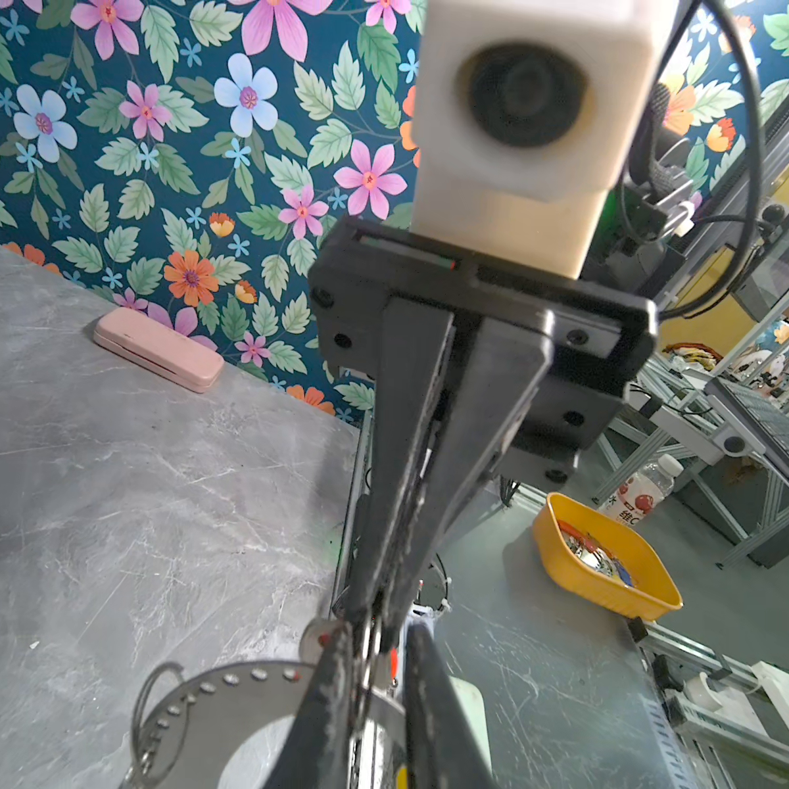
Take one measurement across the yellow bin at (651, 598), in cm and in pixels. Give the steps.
True span ≈ 25.9 cm
Edge pixels: (533, 526), (682, 601)
Span in pixels = √((682 − 533)² + (601 − 526)²) = 167 px
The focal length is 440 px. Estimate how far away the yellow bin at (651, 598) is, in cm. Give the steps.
Distance = focal length × true span ÷ span in pixels = 440 × 25.9 ÷ 167 = 68.2 cm
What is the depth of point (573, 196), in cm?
8.2
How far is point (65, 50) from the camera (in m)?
0.589
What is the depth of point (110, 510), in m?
0.444
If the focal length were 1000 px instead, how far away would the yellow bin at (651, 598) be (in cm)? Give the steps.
Distance = focal length × true span ÷ span in pixels = 1000 × 25.9 ÷ 167 = 155.1 cm
